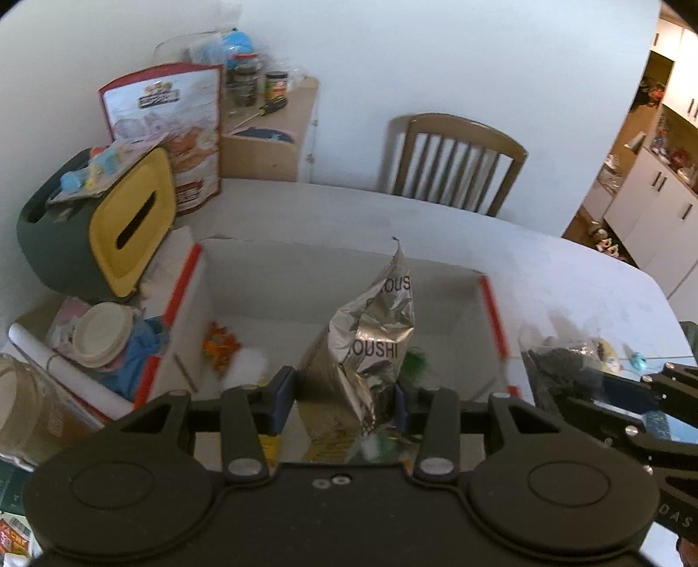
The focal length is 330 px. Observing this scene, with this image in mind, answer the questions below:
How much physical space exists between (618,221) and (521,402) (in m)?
2.92

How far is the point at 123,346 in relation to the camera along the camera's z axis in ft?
0.91

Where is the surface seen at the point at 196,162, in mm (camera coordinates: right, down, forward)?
(-211, -196, 408)

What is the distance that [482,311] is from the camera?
0.955ft

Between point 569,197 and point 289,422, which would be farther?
point 569,197

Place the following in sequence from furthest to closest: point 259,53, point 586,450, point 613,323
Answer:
1. point 259,53
2. point 613,323
3. point 586,450

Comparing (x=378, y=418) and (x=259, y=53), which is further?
(x=259, y=53)

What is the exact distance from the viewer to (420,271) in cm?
30.2

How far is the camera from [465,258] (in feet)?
1.57

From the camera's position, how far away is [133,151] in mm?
282

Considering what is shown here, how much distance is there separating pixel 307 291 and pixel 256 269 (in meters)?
0.06

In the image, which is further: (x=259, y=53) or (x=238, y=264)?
(x=259, y=53)

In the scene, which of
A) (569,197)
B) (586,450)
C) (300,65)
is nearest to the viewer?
(586,450)

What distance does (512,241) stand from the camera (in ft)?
1.75

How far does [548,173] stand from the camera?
1.12 meters

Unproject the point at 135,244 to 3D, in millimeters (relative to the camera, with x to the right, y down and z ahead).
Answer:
(-244, -63, 323)

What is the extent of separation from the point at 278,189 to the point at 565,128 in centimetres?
119.3

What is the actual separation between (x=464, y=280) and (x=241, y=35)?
0.94 m

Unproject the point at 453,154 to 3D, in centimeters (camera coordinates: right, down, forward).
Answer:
(38.1, -49.8, 100.9)

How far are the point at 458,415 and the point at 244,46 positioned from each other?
3.376 ft

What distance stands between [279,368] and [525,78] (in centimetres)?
121.9

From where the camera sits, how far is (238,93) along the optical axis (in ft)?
2.24

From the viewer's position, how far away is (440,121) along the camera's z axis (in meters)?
0.90
